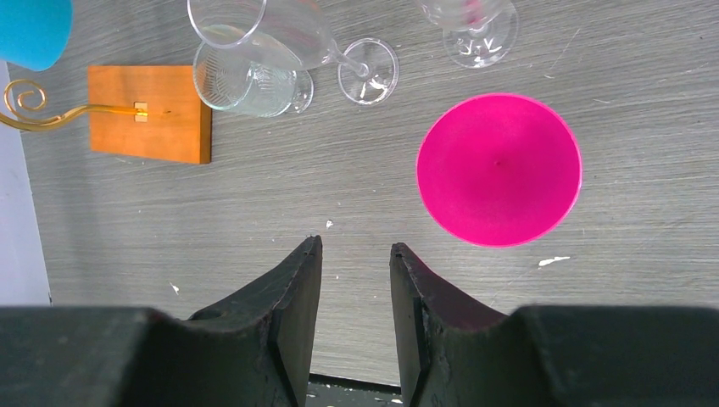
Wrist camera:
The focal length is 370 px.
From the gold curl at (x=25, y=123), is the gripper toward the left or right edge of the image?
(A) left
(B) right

B

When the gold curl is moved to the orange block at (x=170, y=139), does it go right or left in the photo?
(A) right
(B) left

A

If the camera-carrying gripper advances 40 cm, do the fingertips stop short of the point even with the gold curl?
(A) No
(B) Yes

A

